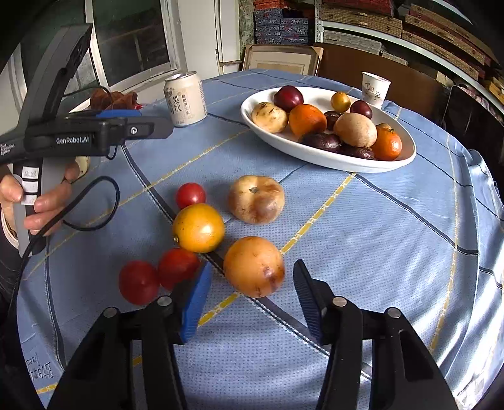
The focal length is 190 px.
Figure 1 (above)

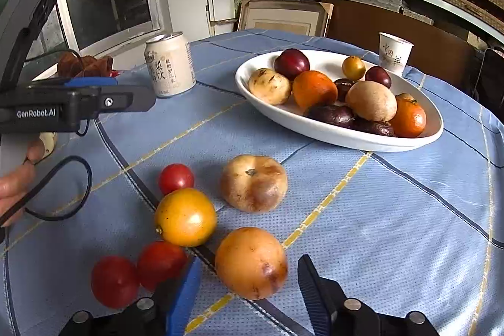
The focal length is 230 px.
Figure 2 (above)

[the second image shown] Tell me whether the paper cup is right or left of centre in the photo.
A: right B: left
A

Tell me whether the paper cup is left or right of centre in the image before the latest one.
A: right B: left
A

